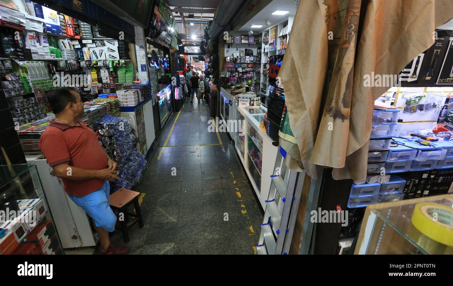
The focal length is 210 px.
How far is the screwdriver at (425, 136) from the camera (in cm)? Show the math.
Edge pixels: (408, 134), (438, 140)
True span across the line of sight ≈ 31.4 cm
Apparent span = sqrt((438 - 408)^2 + (140 - 134)^2) = 31 px
Distance = focal length * true span / apparent span = 210 * 31.4 / 31 = 212.7 cm
